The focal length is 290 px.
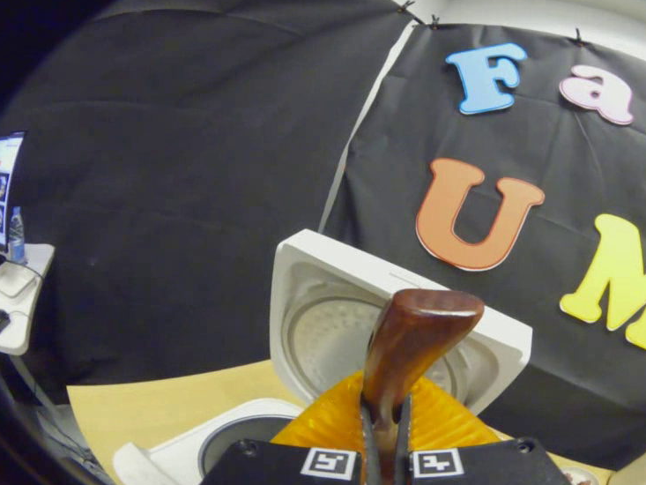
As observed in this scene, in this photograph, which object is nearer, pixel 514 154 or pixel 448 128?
pixel 514 154

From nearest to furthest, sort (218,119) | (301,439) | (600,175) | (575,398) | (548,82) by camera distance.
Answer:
(301,439) → (575,398) → (600,175) → (548,82) → (218,119)

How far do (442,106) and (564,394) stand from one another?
3.340ft

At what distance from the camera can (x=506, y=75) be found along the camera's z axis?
23.16 inches

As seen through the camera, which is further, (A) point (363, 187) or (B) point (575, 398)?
(A) point (363, 187)

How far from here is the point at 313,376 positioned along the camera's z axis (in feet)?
0.917

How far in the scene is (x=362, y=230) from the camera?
84.0 centimetres

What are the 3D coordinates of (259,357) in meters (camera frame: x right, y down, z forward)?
(-0.304, 0.566, 1.151)

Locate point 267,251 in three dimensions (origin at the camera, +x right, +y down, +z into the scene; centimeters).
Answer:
(-18.5, 3.3, 93.0)

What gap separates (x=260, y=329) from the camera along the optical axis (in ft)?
3.480

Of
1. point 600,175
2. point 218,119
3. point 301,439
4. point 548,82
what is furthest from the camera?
point 218,119

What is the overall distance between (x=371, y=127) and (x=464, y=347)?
84.7cm

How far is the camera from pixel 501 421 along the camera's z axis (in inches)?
19.87

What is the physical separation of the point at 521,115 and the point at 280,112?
2.451 ft

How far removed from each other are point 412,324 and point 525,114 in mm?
865

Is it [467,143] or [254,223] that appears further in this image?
[254,223]

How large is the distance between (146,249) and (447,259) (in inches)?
37.49

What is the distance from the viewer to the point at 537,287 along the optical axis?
21.44 inches

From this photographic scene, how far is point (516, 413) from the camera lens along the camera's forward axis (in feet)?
1.590

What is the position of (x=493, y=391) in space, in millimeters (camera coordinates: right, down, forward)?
(128, 133, 164)

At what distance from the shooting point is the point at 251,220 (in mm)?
940

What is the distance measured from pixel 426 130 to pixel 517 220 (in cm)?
41.1

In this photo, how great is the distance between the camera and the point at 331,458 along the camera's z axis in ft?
0.189
